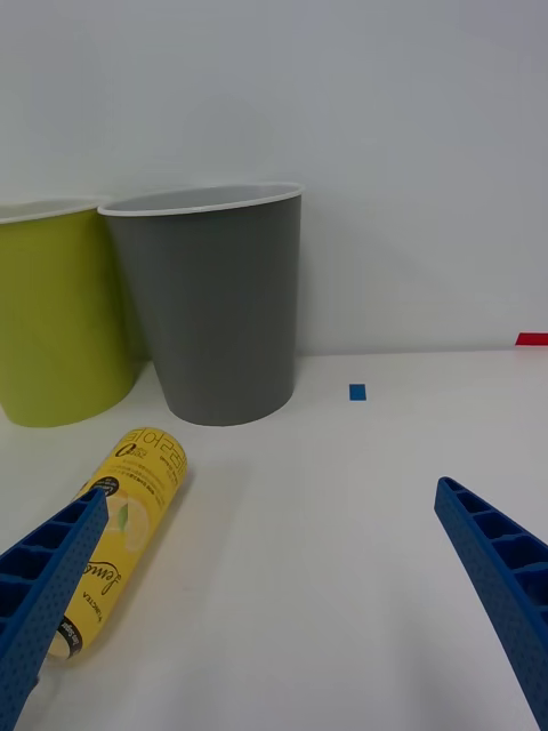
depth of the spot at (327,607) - 29 cm
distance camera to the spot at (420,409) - 49 cm
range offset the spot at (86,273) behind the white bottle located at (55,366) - no white bottle visible
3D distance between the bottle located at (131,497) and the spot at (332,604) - 16 cm
